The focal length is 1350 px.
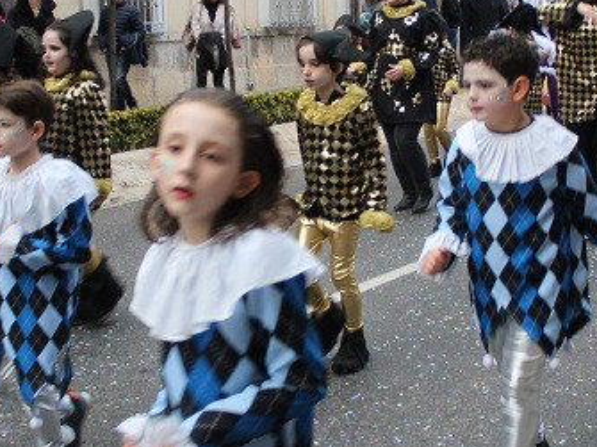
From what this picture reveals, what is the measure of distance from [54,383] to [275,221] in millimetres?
1918

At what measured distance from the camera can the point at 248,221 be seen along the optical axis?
3.04 meters

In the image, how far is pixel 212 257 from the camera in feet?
9.82

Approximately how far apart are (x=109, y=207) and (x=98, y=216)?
0.50 m

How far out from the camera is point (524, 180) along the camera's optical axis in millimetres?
4224

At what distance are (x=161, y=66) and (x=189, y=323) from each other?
1823 centimetres

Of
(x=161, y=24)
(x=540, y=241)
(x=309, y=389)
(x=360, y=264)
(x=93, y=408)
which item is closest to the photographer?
(x=309, y=389)

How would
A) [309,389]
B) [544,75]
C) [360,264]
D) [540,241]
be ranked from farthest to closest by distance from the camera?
[544,75] > [360,264] > [540,241] > [309,389]

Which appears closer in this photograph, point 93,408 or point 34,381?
point 34,381

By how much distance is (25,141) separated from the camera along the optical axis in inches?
192

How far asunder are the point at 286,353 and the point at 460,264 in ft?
20.0

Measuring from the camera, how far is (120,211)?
11.2 meters

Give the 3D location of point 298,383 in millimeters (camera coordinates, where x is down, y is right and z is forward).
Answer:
(348, 0, 2928)

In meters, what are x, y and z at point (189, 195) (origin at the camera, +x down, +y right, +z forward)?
(-0.06, -0.24, 2.97)

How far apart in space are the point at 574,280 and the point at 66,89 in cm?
350

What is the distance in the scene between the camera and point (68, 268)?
15.7 ft

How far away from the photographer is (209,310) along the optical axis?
294 centimetres

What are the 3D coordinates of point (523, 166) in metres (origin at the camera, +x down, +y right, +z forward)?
(-0.18, 0.71, 4.24)

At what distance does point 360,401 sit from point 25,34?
3.86 metres

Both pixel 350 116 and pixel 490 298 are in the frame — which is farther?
pixel 350 116

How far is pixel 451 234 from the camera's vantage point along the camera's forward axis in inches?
172

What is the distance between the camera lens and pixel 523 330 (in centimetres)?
419

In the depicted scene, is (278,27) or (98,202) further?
(278,27)
